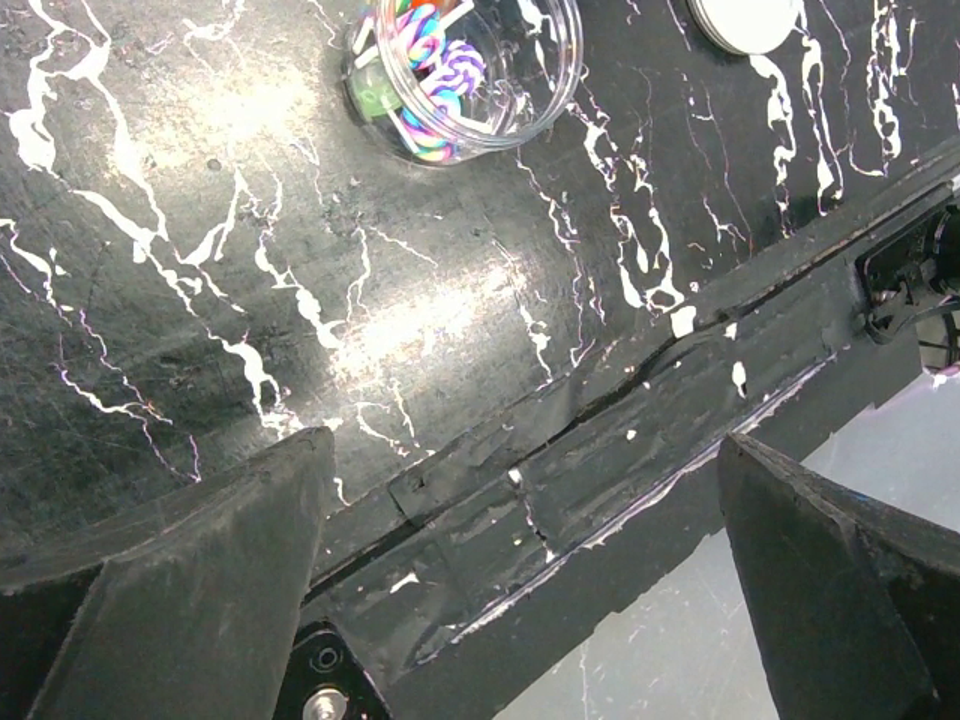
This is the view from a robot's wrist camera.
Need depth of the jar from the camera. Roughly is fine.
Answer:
roughly 29 cm
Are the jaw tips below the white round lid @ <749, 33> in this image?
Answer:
yes
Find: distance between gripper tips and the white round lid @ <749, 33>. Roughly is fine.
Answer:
roughly 34 cm
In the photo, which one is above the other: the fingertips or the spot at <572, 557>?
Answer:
the fingertips
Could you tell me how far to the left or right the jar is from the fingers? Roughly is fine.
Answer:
left 3 cm
